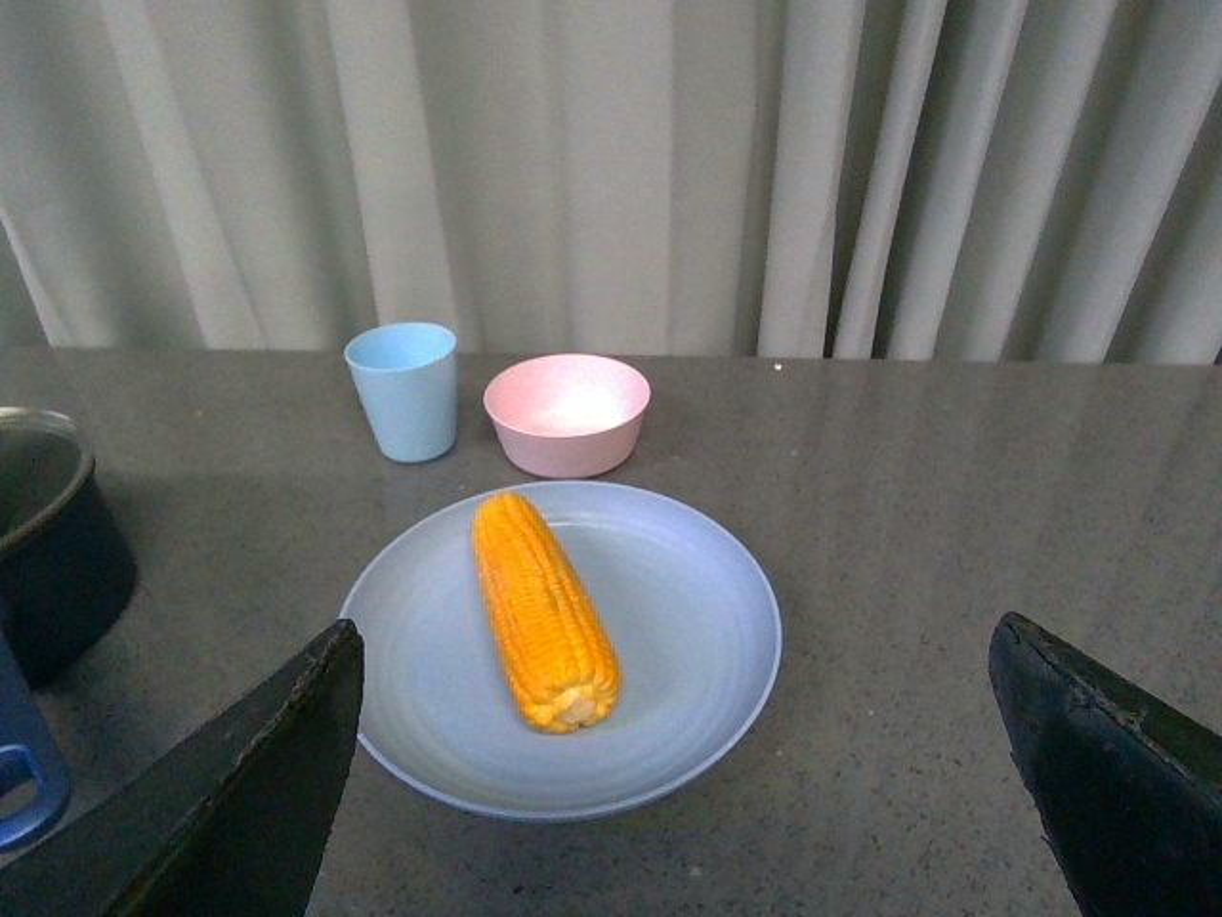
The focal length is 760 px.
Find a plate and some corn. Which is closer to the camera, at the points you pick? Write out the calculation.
Plate: at (684, 600), depth ≈ 42.9 cm
Corn: at (558, 658), depth ≈ 34.3 cm
Compare the depths: 34.3 < 42.9
Closer: corn
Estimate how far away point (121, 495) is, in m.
0.531
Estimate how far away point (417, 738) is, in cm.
35.2
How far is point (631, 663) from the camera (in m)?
0.392
